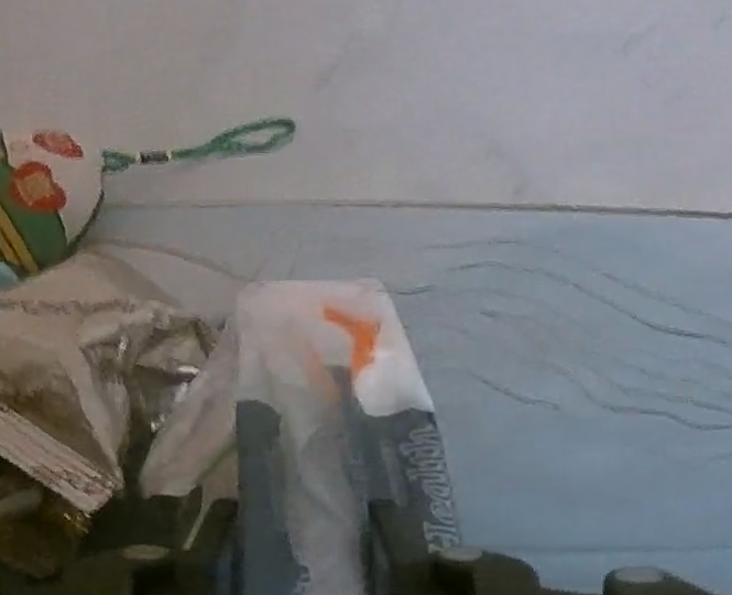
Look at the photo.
Which of point x=507, y=236 or point x=609, y=520 is the shorter distance from the camera?
Point x=609, y=520

depth check: point x=64, y=482 vs point x=555, y=203, which is farther
Point x=555, y=203

Please tell me the depth of point x=515, y=153 as seen from the camera. No need to be exact.
337 mm

